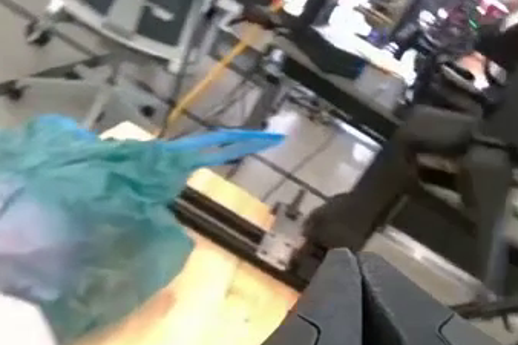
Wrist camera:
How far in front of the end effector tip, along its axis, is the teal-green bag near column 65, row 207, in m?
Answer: 0.338m
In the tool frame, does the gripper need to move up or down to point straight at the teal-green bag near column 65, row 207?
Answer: down
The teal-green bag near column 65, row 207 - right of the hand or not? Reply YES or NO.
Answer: NO
